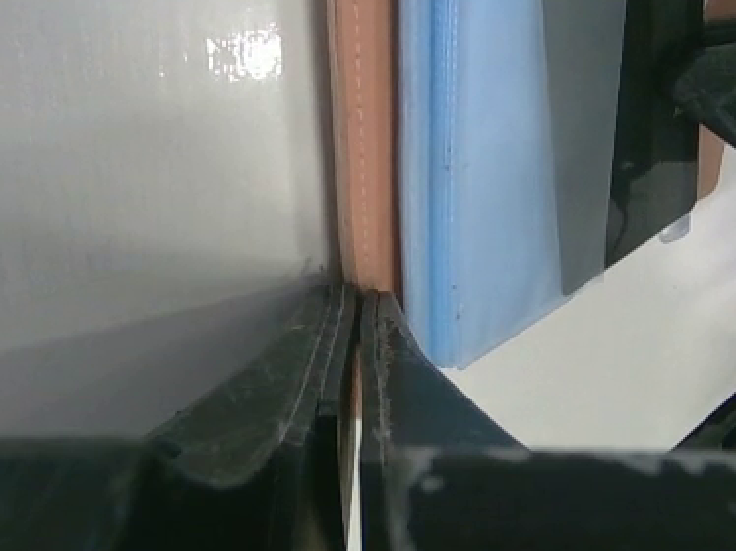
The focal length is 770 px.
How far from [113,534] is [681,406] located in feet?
1.089

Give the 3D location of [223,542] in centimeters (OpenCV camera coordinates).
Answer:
(-0.9, 1.7, 5.0)

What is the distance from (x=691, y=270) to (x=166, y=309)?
21.5cm

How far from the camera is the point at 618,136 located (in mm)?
175

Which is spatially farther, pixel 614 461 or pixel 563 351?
pixel 563 351

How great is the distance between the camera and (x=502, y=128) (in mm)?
146

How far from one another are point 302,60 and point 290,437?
0.071 m

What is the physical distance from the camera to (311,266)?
5.80 inches

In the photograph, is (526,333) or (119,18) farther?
(526,333)

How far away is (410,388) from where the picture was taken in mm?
93

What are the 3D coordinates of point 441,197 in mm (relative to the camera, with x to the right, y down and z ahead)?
(13, -15, 143)

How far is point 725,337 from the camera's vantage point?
0.336 metres

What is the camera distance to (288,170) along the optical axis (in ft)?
0.440

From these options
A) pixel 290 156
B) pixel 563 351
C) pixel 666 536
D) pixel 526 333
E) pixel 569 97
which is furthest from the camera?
pixel 563 351

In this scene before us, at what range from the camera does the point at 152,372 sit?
0.132m

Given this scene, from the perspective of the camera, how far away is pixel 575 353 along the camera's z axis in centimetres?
24.0

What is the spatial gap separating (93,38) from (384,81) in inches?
1.91

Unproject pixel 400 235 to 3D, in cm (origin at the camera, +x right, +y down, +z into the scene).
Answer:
(0.6, -0.8, 14.8)

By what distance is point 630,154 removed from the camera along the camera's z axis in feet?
0.597

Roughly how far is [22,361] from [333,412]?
0.169 ft

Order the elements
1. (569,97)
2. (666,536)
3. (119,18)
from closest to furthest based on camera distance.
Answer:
(666,536)
(119,18)
(569,97)

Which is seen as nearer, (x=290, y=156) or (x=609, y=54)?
(x=290, y=156)

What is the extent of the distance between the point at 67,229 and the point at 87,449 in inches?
3.29
